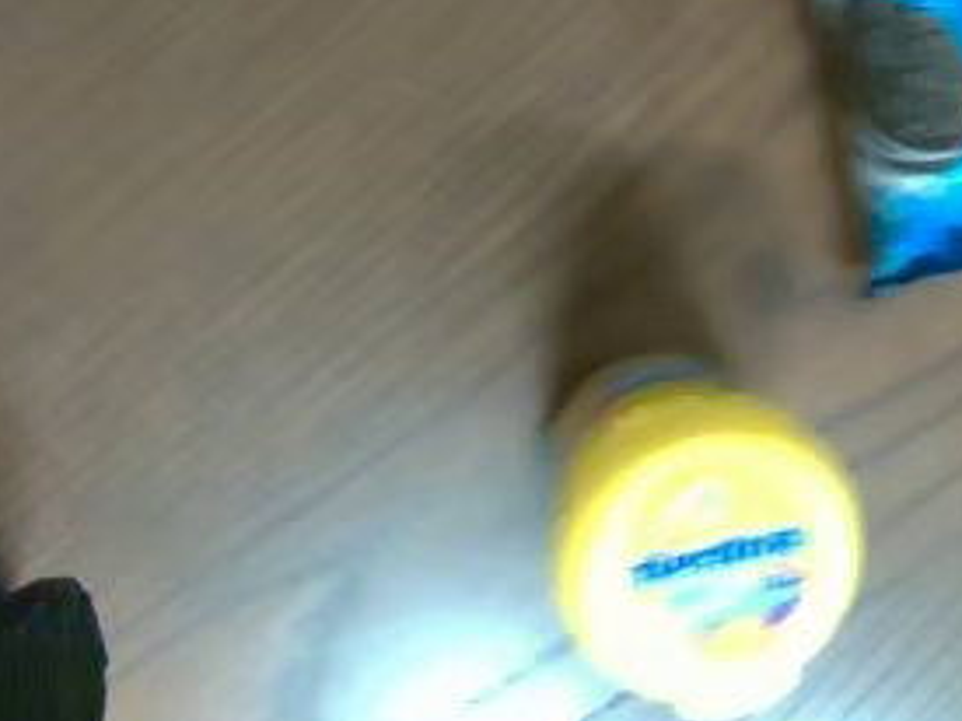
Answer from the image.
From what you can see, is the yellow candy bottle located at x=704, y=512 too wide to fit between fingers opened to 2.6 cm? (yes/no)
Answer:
yes
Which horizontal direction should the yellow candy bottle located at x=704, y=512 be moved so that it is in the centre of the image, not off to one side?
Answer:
left
